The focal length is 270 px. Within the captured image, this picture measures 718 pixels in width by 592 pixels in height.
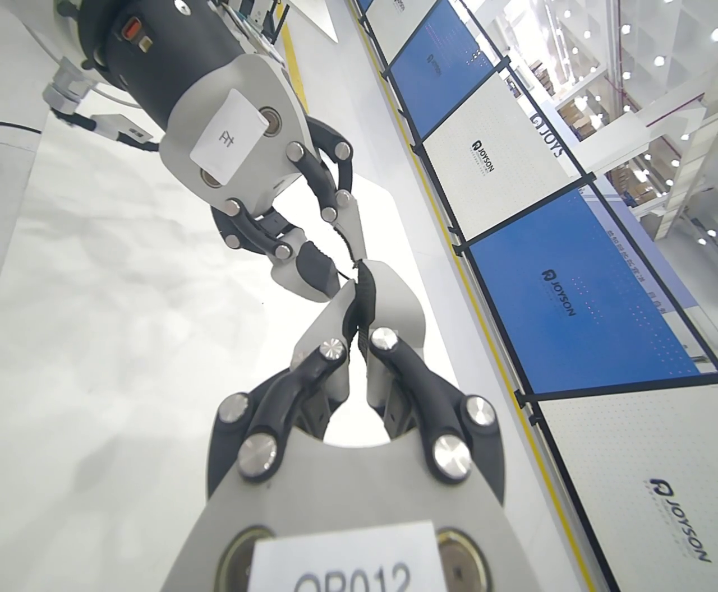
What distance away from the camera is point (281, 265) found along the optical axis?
0.147m

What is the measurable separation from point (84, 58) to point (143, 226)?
19.4cm

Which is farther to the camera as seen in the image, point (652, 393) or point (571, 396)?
point (571, 396)

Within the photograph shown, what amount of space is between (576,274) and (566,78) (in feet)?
11.740

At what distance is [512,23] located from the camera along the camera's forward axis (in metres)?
3.272

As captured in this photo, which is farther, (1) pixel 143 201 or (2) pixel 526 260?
(2) pixel 526 260

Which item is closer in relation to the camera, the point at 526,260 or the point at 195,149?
the point at 195,149

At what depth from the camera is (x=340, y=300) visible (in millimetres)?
114

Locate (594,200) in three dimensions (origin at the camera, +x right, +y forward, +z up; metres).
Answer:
(1.599, 1.765, 0.574)

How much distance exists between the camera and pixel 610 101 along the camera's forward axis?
3.289 m

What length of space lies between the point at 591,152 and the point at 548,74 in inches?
56.56

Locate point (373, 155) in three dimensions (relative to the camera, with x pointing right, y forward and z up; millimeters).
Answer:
(83, 2100, 1048)

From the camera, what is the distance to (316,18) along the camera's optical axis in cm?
101.6

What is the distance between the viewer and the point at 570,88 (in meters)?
3.488

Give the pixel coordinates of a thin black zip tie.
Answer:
(340, 274)

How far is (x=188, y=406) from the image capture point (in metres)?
0.224

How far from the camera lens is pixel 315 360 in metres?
0.081

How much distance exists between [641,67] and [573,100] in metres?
0.700
